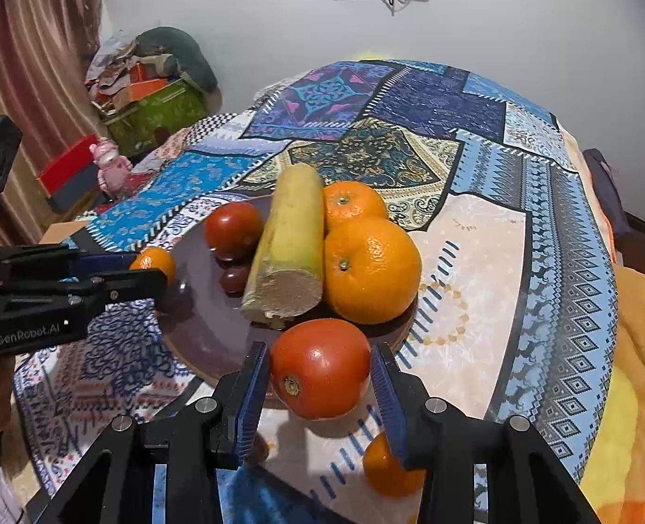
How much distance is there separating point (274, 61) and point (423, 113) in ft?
3.864

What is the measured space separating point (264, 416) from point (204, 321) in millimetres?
78

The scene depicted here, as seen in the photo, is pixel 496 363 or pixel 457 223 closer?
pixel 496 363

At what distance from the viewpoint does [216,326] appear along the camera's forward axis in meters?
0.186

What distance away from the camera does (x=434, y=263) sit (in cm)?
21.6

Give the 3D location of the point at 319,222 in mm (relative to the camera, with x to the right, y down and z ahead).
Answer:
(-2, -24, 173)

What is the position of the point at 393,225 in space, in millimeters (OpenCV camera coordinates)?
(42, -22, 168)

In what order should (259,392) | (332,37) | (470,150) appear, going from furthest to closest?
(332,37) → (470,150) → (259,392)

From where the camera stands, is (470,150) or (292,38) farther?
(292,38)

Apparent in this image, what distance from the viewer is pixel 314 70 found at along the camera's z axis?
54.1cm

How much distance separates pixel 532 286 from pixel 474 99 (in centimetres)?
38.2

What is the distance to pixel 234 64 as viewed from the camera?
1.223m

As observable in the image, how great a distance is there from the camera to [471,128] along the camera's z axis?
0.341m

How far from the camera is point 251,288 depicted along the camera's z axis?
0.169 metres

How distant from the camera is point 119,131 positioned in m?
1.172

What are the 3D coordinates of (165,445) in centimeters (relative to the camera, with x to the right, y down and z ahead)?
(-4.3, 4.9, 5.8)

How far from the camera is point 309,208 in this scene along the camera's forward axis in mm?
172

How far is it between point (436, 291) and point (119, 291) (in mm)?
205

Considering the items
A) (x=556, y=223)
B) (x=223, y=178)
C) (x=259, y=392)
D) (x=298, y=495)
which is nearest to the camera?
(x=259, y=392)

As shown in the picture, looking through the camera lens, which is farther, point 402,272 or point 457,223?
point 457,223

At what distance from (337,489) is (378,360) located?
8.5 centimetres

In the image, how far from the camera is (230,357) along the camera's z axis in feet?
0.541

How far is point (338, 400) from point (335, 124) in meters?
0.398
